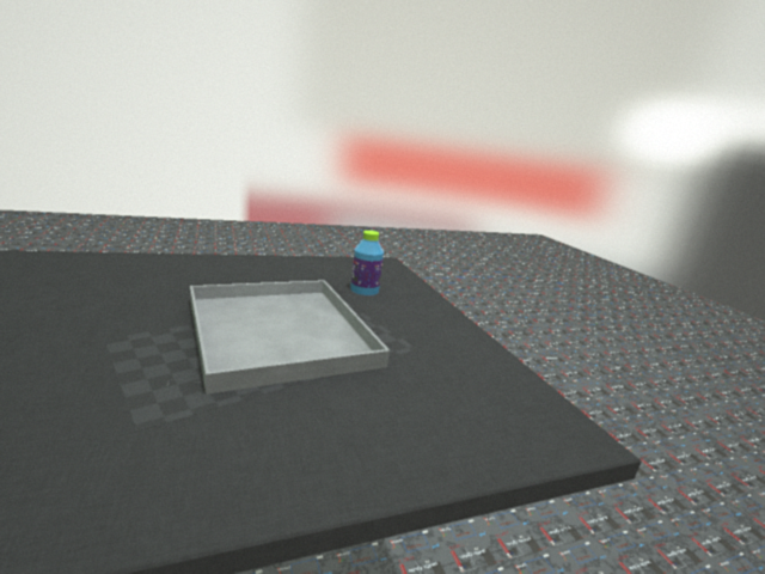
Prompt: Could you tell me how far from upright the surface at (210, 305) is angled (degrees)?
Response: 90

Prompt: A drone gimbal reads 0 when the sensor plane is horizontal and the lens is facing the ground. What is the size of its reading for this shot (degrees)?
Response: 70

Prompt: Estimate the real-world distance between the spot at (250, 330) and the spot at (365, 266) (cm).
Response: 26.8

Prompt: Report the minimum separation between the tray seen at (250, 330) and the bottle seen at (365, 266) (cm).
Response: 6.2

